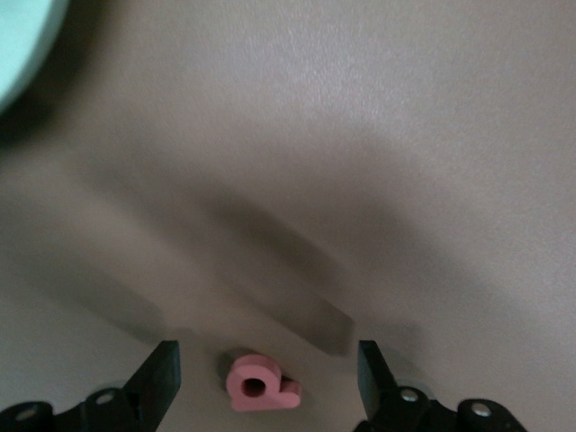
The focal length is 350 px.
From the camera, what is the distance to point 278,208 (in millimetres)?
144

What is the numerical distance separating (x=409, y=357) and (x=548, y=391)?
0.218 ft

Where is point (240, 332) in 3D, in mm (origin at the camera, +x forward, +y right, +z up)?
(160, -23, -52)

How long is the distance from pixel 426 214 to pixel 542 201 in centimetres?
4.6

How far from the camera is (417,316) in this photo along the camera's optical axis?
0.153m

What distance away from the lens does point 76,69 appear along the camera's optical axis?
132mm

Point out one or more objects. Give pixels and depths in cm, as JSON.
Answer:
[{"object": "pinkish-red stem-and-bowl letter", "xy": [261, 385], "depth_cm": 16.6}]

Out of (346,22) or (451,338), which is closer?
(346,22)

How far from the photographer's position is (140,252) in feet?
0.499

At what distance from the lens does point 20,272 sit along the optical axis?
0.157 m

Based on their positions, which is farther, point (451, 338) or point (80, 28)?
point (451, 338)

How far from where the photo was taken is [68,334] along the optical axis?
165 millimetres

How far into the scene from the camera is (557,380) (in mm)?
158

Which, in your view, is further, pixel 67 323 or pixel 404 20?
pixel 67 323

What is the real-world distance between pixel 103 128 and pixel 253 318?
0.333ft

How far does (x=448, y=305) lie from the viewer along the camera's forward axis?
0.151m

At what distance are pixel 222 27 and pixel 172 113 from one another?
0.037 m

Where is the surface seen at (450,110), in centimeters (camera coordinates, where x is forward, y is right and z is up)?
(13.1, 6.0, 4.2)
